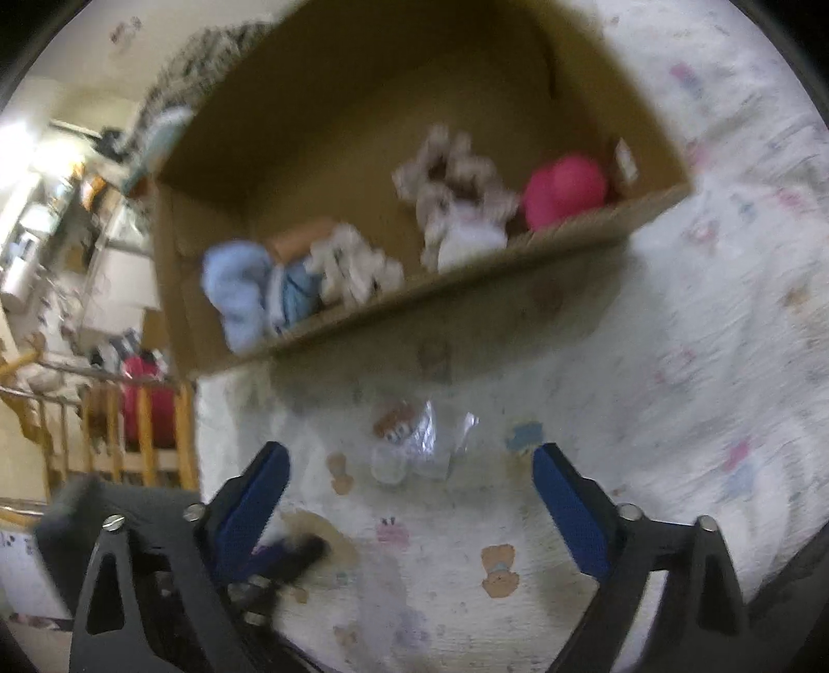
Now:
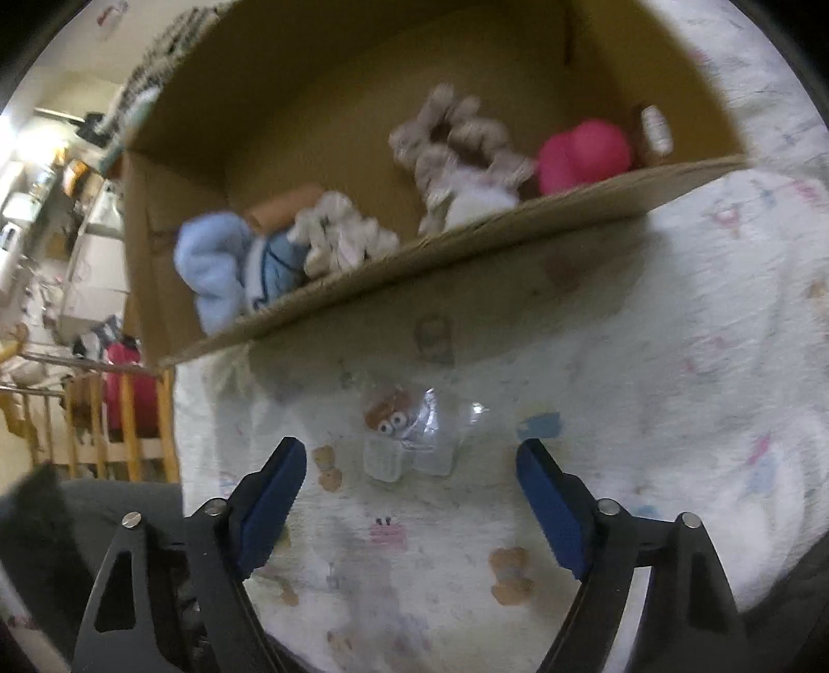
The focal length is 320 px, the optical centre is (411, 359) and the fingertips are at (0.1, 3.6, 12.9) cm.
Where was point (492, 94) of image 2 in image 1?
[484, 132]
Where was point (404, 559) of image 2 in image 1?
[407, 557]
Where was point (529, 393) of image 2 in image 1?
[516, 406]
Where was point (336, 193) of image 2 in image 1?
[347, 227]
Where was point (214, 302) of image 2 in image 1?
[239, 324]
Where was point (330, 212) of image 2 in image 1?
[342, 244]
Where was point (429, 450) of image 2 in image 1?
[428, 456]
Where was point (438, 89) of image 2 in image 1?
[434, 132]
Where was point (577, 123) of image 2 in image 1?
[557, 161]
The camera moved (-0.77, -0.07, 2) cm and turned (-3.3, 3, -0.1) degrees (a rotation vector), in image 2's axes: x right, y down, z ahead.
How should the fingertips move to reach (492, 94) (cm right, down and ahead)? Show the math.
In image 1: (484, 132)
Lens distortion: too large to triangulate
Estimated depth ≈ 12.3 cm
Right of the camera ≈ 4.3 cm
Down from the camera ≈ -14.1 cm
Offset = (right, down, depth) - fingertips = (4.3, -14.1, 12.3) - (0.1, 3.6, 12.9) = (4.2, -17.7, -0.6) cm
If I closed now, would that point be between the fingertips? no
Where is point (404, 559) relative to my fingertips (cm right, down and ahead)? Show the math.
In image 1: (407, 557)
Lens distortion: large, but it has little effect on this depth
Corrected for the turn = (407, 557) rotated by (3.3, -3, 0.1) degrees = (390, 533)
Shift in y = 533 - 559 = -26 px
Pixels from centre = 533 - 359 = 174 px
Depth = (focal length × move down - pixels from centre × move ahead) / shift = (320 × (-0.07) - 174 × 2) / (-26) = (-22.4 - 348) / (-26) = -370.4 / (-26) = 14.2 cm
Right of the camera ≈ -0.4 cm
Down from the camera ≈ 10.4 cm
Offset = (right, down, depth) - fingertips = (-0.4, 10.4, 14.2) - (0.1, 3.6, 12.9) = (-0.5, 6.8, 1.3) cm
If I closed now, would that point be between the fingertips? no
